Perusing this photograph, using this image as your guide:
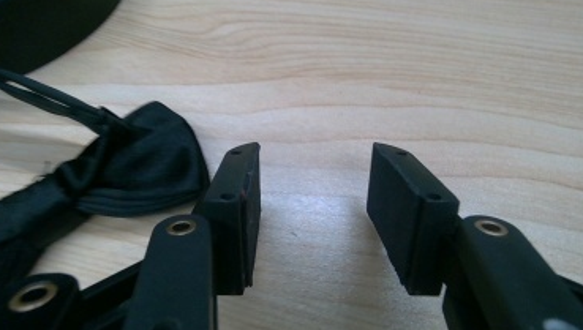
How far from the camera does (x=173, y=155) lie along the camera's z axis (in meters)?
0.110

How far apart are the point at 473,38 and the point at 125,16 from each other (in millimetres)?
164

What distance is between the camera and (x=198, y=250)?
61 mm

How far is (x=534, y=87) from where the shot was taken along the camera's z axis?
143 mm

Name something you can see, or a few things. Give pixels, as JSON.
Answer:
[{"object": "bow tie", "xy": [138, 166]}]

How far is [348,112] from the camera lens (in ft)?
0.443

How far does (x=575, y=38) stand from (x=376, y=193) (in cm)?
14.1

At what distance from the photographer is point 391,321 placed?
0.325 feet

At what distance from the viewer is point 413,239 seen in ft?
0.238

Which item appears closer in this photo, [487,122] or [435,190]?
[435,190]

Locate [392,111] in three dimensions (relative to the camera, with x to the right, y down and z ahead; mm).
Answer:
(40, -21, 136)

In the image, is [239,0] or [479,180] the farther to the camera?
[239,0]

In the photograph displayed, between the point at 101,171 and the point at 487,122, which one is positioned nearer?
the point at 101,171

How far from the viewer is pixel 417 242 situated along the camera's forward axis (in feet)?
0.236

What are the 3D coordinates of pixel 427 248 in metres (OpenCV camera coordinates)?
(0.028, 0.018, 0.072)

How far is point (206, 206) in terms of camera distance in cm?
6.9

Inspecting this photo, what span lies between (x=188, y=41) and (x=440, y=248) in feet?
0.440

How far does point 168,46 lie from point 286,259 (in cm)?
10.9
